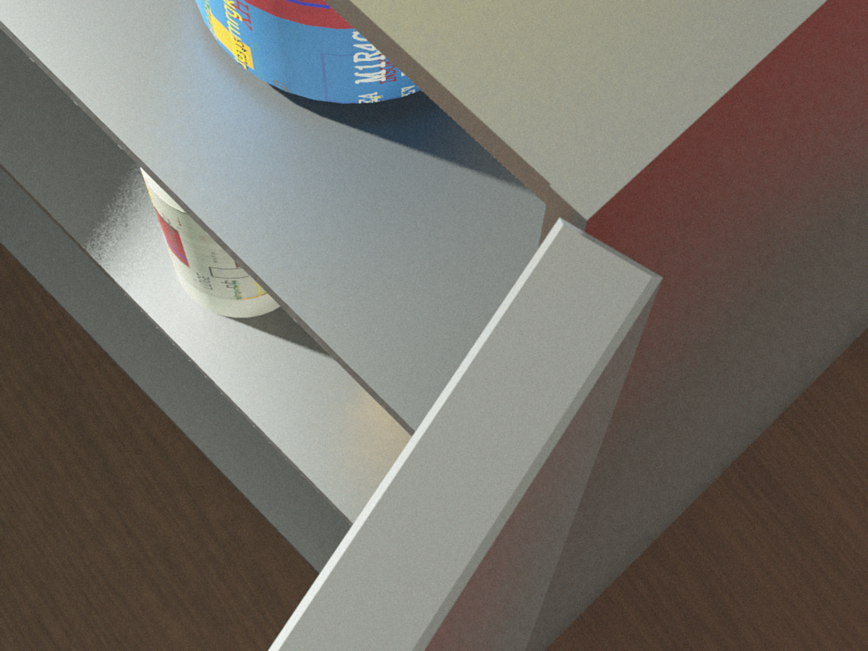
Operator: Is the surface at (244, 419) set back farther from the camera than the surface at (284, 314)?
Options: No | Yes
Robot: Yes
Operator: What's nearer the camera in this picture, the surface at (704, 519) or the surface at (415, 102)?
Options: the surface at (704, 519) | the surface at (415, 102)
Robot: the surface at (415, 102)
Operator: Estimate the real-world distance between the surface at (415, 102) and the surface at (794, 371).
Options: 51.2 cm | 11.9 cm | 24.7 cm
Robot: 24.7 cm
Operator: How distant is the surface at (594, 20) from the surface at (244, 419)?
Options: 47.6 cm | 184.2 cm | 24.2 cm | 93.6 cm
Robot: 47.6 cm
Operator: What depth does the camera see the surface at (704, 473) at?
Options: 123.5 cm | 60.7 cm
Robot: 60.7 cm
